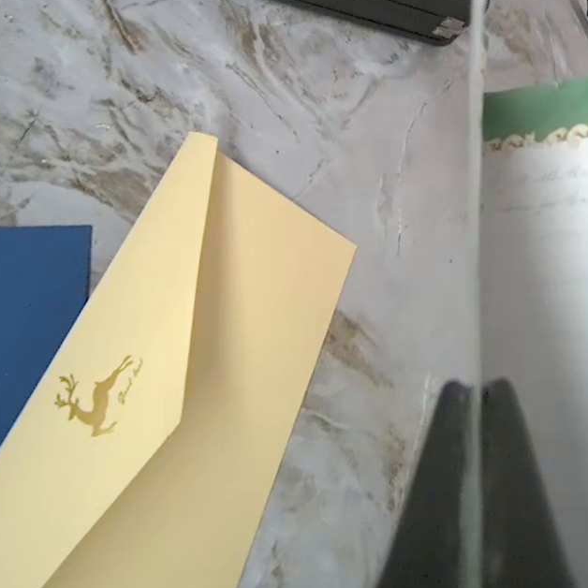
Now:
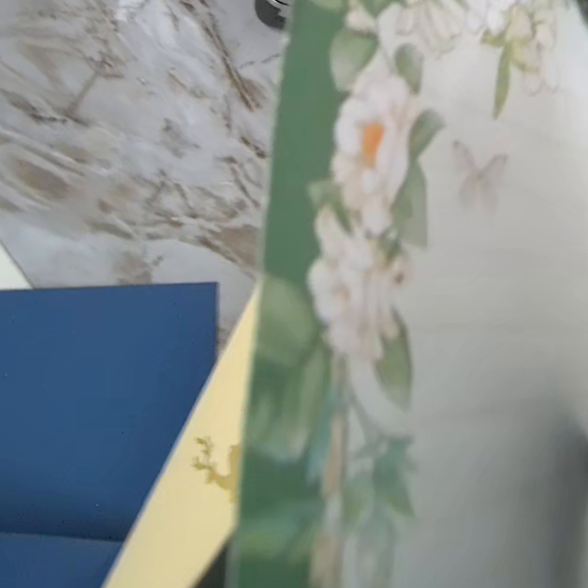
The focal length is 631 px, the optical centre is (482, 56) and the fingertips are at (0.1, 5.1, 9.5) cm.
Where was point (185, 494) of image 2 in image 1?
[45, 431]
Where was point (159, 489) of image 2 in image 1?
[18, 426]
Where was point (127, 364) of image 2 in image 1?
out of view
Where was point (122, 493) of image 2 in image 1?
out of view
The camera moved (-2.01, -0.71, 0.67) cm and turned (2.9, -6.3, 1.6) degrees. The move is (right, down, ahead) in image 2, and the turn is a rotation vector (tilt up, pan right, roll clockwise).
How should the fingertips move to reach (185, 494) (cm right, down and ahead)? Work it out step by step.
Same point in image 1: (45, 431)
Lens distortion: small
Without the rotation = (45, 431) rotated by (-2.9, 6.3, -1.6) degrees = (140, 460)
Shift in x = 140 − 185 = -45 px
Pixels from centre = 140 − 482 = -342 px
Depth = (focal length × move right − pixels from centre × move ahead) ÷ shift = (631 × (-2.01) − (-342) × 0.67) ÷ (-45) = (-1268.31 − (-229.14)) ÷ (-45) = -1039.17 ÷ (-45) = 23.1 cm
Right of the camera ≈ -10.9 cm
Down from the camera ≈ 15.0 cm
From the fingertips = (right, down, depth) − fingertips = (-10.9, 15.0, 23.1) − (0.1, 5.1, 9.5) = (-11.0, 9.9, 13.6) cm
Would closing now pinch that exact spot? no
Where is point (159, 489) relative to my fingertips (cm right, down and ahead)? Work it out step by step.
Same point in image 1: (18, 426)
Lens distortion: small
Without the rotation = (18, 426) rotated by (-2.9, 6.3, -1.6) degrees = (115, 454)
Shift in x = 115 − 159 = -44 px
Pixels from centre = 115 − 482 = -367 px
Depth = (focal length × move right − pixels from centre × move ahead) ÷ shift = (631 × (-2.01) − (-367) × 0.67) ÷ (-44) = (-1268.31 − (-245.89)) ÷ (-44) = -1022.42 ÷ (-44) = 23.2 cm
Right of the camera ≈ -11.9 cm
Down from the camera ≈ 14.9 cm
From the fingertips = (right, down, depth) − fingertips = (-11.9, 14.9, 23.2) − (0.1, 5.1, 9.5) = (-12.0, 9.8, 13.7) cm
Would closing now pinch that exact spot? no
